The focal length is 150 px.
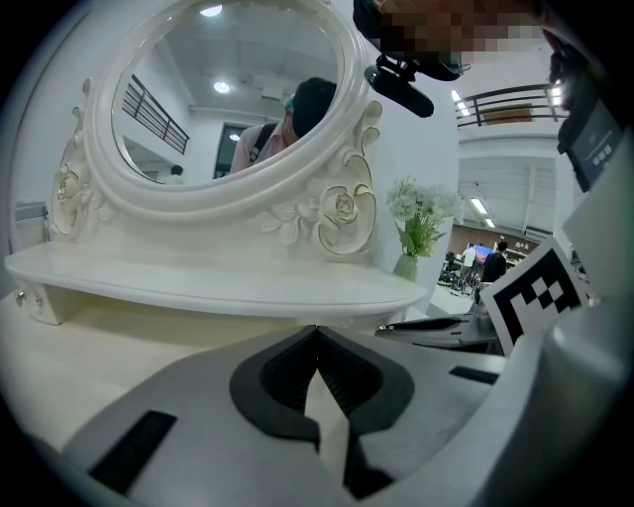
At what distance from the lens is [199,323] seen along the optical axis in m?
0.162

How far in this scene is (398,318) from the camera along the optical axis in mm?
188

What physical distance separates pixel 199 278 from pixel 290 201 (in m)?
0.155

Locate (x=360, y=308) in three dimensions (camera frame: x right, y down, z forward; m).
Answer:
(0.040, 0.052, 0.132)

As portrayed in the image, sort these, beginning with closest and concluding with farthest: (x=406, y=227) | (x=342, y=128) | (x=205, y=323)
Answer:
1. (x=205, y=323)
2. (x=342, y=128)
3. (x=406, y=227)

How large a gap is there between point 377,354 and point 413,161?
1.465 ft

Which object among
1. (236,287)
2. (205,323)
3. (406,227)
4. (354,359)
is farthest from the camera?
(406,227)

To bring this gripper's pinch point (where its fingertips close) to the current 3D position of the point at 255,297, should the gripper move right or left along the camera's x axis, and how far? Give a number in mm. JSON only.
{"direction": "left", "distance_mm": 59}

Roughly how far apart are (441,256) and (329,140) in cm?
66.2

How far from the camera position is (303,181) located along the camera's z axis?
20.7 centimetres

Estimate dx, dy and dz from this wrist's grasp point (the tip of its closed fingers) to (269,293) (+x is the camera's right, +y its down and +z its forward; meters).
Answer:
(-0.049, -0.018, 0.016)

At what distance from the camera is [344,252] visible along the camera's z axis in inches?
10.32

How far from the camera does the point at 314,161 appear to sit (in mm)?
194

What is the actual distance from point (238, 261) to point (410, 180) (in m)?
0.316

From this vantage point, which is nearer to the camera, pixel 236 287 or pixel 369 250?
pixel 236 287

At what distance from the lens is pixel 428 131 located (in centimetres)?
32.5

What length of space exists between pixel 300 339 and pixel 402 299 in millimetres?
126

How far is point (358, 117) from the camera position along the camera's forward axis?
199mm

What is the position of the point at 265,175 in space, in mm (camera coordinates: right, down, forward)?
(-66, -101, 176)

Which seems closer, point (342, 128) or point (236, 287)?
point (236, 287)

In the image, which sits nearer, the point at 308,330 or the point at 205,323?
the point at 308,330

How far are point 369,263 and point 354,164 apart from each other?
192mm

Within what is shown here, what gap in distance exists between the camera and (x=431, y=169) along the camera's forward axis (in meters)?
0.365

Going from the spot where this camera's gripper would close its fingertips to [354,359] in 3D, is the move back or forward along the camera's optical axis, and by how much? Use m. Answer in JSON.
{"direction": "back", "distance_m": 0.048}

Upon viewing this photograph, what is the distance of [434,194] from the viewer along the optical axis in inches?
7.66

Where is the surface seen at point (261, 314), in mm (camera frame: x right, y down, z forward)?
(-43, 48, 107)

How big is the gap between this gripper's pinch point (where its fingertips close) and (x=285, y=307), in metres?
0.034
